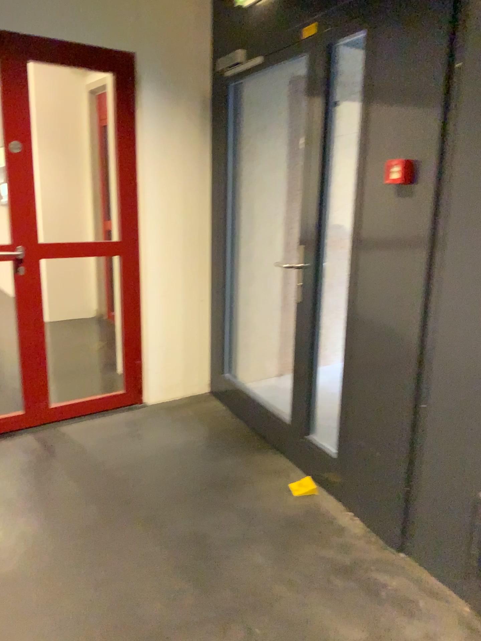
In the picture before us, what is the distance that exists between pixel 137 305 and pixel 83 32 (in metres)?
1.58

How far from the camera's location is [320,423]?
2.68 m

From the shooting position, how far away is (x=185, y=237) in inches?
135

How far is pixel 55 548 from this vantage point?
211 centimetres

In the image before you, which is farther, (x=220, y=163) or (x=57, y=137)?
(x=220, y=163)

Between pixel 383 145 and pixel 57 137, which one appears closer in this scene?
pixel 383 145

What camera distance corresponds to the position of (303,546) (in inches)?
85.9

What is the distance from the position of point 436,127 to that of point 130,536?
196 centimetres

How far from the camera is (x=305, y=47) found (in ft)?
8.40

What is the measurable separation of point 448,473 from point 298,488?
845 millimetres

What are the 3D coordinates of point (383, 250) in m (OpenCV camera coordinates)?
(0.57, -0.27, 2.13)

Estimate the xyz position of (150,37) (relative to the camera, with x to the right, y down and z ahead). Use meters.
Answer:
(-0.52, -1.61, 3.05)

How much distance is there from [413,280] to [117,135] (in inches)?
91.6

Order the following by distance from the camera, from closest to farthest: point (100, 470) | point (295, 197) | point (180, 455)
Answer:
point (100, 470) → point (180, 455) → point (295, 197)

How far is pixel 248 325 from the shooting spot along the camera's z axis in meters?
3.81

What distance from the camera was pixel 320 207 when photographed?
101 inches

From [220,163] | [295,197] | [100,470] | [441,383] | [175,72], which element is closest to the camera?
[441,383]

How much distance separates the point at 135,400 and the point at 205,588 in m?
1.79

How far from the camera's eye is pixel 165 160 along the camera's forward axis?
10.6 feet

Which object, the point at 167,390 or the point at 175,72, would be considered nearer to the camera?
the point at 175,72

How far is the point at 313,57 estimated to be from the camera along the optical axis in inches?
99.9

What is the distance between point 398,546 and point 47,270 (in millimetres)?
2274

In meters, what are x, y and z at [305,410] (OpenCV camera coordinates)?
(0.34, 0.48, 2.80)
